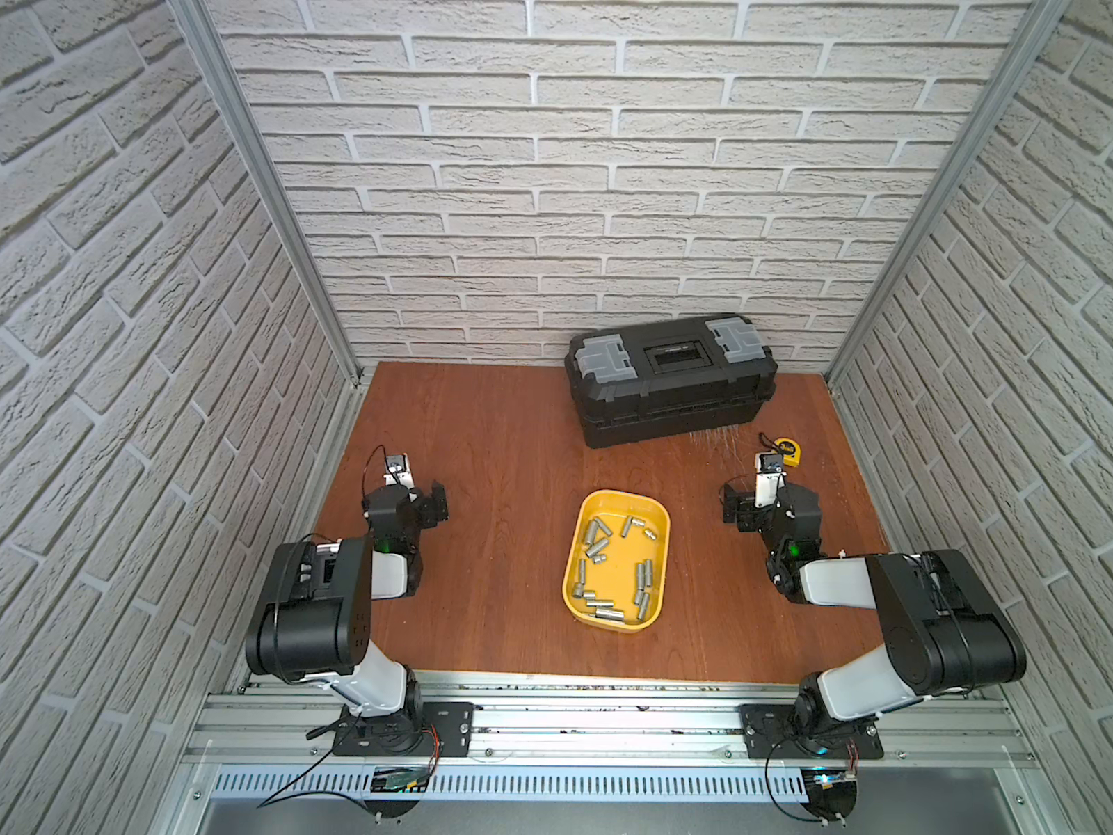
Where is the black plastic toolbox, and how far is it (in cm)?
(640, 385), 97.4 cm
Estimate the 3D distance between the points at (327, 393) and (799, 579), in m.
1.029
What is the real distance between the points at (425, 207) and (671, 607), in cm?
86.2
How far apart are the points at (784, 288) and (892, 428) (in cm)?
37.3
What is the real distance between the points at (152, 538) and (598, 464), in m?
0.737
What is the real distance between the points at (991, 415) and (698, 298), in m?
0.562
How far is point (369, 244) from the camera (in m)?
1.008
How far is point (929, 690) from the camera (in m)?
0.455
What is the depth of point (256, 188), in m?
0.883
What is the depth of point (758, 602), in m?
0.889
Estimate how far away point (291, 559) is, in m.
0.508
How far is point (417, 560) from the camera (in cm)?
74.7
